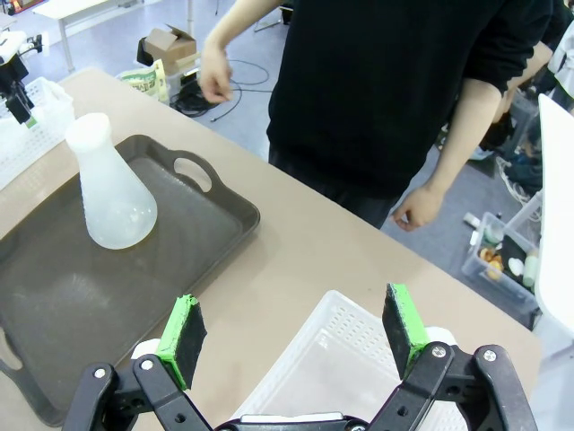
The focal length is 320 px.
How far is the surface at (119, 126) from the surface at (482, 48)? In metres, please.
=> Approximately 0.643 m.
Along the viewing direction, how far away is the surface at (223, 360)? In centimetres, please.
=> Roughly 33.9 cm from the viewpoint.
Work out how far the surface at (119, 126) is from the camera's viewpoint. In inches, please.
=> The camera is 21.7 in from the surface at (119, 126).
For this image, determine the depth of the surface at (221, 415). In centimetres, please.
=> About 30.2 cm from the camera.
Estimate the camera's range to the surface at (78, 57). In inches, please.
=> I'd estimate 93.9 in.
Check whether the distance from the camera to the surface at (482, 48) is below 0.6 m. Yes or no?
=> yes
